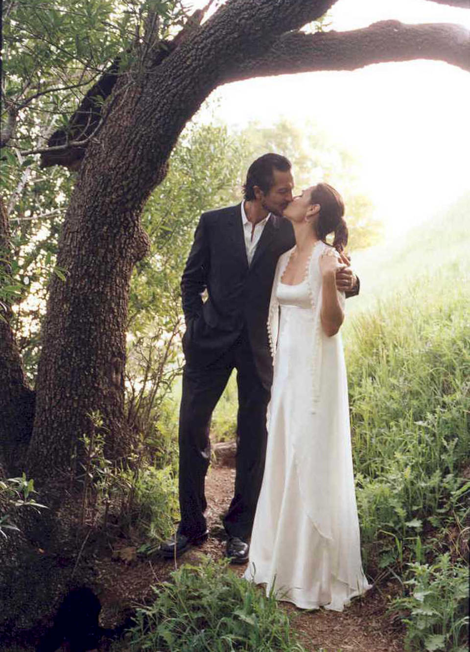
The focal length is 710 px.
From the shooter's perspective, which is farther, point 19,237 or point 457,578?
point 19,237

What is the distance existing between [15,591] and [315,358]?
2701mm

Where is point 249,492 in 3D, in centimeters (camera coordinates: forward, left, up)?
(483, -10, -114)

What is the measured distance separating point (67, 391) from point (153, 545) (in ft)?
4.23

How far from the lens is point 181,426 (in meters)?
4.80

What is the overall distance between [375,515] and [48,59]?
141 inches

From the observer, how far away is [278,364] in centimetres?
429

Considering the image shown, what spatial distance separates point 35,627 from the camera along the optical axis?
4.85 meters

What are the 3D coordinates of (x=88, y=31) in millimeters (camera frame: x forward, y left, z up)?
(4051, 841, 1688)

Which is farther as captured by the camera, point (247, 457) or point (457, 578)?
point (247, 457)

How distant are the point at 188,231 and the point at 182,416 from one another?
2890 millimetres

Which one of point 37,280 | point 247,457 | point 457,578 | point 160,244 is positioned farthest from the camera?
point 160,244

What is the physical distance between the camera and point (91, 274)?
17.0ft

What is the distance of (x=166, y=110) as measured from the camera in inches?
195

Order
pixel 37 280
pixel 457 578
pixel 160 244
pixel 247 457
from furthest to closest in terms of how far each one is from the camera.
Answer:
pixel 160 244, pixel 37 280, pixel 247 457, pixel 457 578

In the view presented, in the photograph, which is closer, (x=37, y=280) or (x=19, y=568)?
(x=19, y=568)

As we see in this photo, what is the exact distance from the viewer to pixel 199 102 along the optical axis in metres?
5.02

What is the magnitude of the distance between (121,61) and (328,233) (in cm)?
154

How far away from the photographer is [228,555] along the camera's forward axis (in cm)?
470

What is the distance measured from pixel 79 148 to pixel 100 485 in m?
2.60

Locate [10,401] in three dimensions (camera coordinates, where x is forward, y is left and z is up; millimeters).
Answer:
(5434, 1731, -580)

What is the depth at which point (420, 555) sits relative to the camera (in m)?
4.11

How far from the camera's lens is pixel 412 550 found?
14.5 ft
